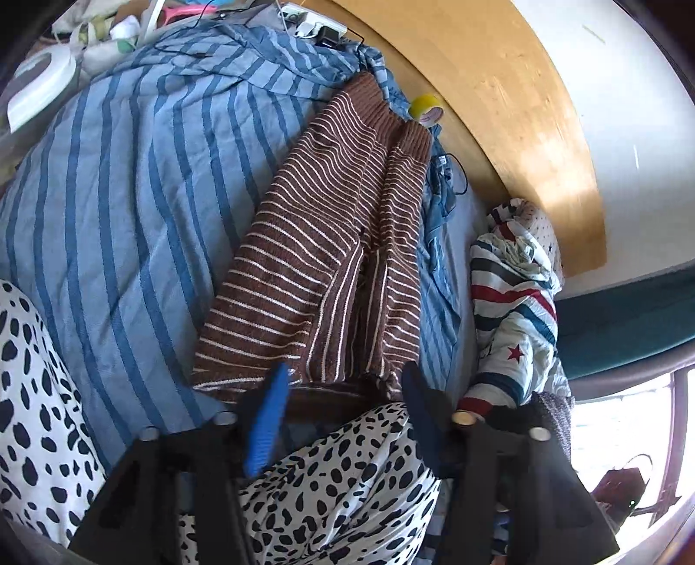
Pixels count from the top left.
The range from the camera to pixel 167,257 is 21.8 centimetres.
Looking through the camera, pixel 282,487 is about 19.9 centimetres away.
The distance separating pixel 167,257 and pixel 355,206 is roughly 24.7 centimetres.
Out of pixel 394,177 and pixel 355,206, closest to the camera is pixel 355,206.
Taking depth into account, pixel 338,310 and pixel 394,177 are 29.7 centimetres apart.
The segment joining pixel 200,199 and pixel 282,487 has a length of 30.6 centimetres.
